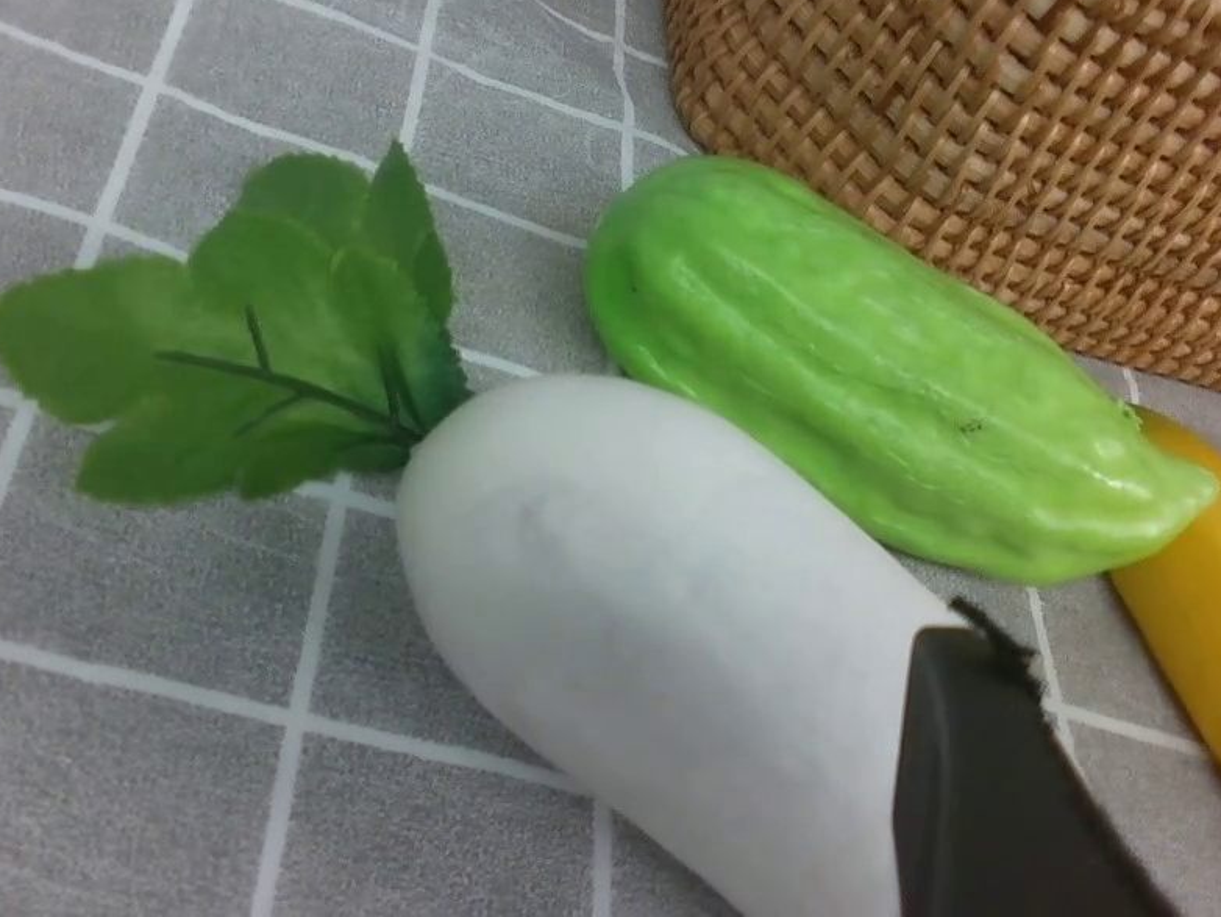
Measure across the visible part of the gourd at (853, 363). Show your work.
Physical size ≈ 13.0 cm
Endpoints: (612, 204), (1143, 555)
Size in pixels = √((1143 − 612)² + (555 − 204)²) = 637 px
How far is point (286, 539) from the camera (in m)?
0.22
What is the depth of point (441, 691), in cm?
22.1
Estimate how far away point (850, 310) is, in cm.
26.4
